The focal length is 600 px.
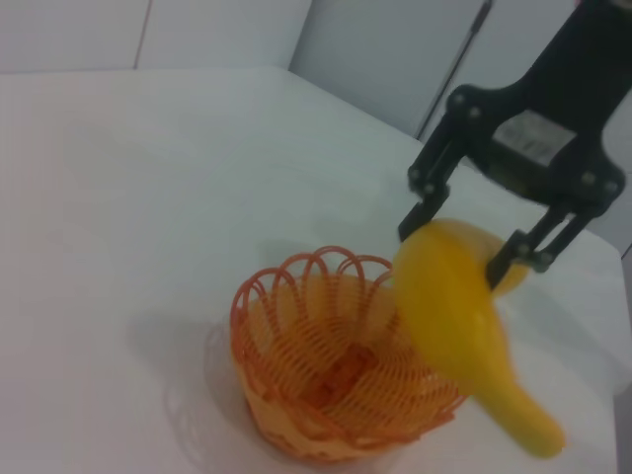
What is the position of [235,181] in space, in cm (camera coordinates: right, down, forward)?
(-6.5, -5.2, 52.6)

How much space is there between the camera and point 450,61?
0.905 m

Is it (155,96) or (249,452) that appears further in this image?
(155,96)

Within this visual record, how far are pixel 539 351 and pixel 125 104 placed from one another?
42.9 centimetres

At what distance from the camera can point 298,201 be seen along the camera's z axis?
540mm

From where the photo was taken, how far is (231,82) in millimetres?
780

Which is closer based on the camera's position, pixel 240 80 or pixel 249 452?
pixel 249 452

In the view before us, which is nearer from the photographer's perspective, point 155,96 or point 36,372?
point 36,372

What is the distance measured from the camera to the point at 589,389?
0.451 m

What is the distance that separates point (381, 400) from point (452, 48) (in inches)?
27.93

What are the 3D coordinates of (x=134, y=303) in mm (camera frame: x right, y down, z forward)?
(-98, 36, 338)

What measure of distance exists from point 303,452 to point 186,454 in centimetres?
5.3

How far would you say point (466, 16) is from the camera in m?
0.878

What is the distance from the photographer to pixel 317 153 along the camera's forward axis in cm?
67.3

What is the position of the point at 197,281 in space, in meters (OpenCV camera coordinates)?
(-0.070, 0.026, 0.378)

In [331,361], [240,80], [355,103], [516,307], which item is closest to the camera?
[331,361]

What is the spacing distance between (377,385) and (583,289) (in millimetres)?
383

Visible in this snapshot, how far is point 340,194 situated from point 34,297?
0.339 m

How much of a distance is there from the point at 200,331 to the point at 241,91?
48.9 cm

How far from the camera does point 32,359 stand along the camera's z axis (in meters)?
0.277

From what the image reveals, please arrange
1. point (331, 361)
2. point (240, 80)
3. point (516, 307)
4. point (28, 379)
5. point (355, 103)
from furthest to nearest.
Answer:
point (355, 103) → point (240, 80) → point (516, 307) → point (331, 361) → point (28, 379)

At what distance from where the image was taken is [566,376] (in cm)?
45.3

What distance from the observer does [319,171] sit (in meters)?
0.626
